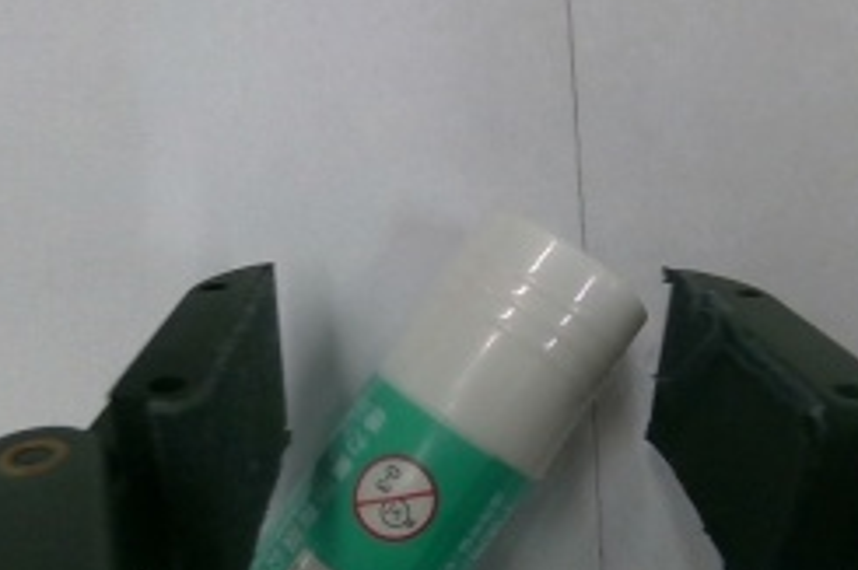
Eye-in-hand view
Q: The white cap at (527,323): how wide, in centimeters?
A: 2 centimeters
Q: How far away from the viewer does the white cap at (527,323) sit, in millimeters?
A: 88 millimeters
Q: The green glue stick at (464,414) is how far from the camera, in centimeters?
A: 9 centimeters
